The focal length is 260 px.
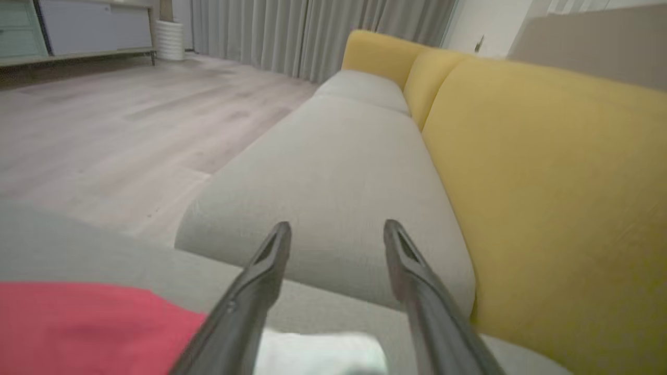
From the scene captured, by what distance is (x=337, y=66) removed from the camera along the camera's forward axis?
3.077 meters

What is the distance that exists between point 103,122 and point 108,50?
1.109m

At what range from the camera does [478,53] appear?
5.387 ft

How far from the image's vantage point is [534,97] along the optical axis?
514 millimetres

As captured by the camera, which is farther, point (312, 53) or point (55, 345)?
point (312, 53)

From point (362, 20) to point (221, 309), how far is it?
11.338 feet

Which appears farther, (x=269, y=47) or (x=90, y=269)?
(x=269, y=47)

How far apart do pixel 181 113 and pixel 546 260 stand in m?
1.861

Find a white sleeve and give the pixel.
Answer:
(323, 354)

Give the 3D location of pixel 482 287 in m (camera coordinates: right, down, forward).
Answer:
(0.279, 0.147, 0.478)

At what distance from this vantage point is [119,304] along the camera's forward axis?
23.3cm

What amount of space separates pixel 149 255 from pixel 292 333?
0.662 feet

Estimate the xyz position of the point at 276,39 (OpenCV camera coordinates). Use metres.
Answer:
(-0.674, -2.003, 3.004)

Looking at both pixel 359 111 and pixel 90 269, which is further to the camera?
pixel 359 111

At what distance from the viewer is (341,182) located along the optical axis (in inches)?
22.05

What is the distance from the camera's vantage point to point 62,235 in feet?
0.995

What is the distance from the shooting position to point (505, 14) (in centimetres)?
138.4

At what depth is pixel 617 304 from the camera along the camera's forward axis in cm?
31.6
